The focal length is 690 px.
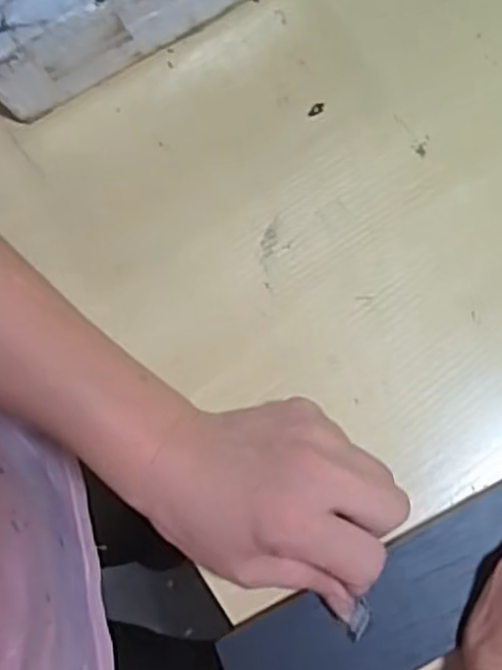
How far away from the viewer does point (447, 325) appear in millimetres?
383

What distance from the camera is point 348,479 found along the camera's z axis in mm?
314

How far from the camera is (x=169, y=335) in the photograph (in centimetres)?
40.3

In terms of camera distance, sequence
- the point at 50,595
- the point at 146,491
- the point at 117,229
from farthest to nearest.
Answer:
the point at 117,229
the point at 50,595
the point at 146,491

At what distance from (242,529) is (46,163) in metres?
0.267

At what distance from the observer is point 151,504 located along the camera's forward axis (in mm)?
326

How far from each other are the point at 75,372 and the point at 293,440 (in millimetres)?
103

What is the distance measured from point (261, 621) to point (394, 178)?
25.5 centimetres

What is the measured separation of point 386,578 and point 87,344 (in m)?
0.184

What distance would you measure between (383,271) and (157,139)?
16.6 centimetres

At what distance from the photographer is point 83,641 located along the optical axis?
0.421m

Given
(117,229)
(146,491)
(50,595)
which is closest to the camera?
(146,491)

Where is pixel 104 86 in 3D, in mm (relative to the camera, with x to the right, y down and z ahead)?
(-92, -162, 454)

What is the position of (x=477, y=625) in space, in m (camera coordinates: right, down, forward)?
(0.106, 0.133, 0.317)

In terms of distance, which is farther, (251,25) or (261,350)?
(251,25)

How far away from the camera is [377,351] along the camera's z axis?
1.269 ft

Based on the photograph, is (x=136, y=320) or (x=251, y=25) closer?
(x=136, y=320)

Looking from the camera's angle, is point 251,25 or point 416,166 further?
point 251,25

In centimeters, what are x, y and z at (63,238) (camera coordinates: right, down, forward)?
(-10.8, -5.9, 43.0)

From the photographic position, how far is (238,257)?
1.352 feet

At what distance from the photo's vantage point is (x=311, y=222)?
41.0 cm

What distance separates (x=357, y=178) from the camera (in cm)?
41.2

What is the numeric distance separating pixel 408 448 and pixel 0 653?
8.24 inches
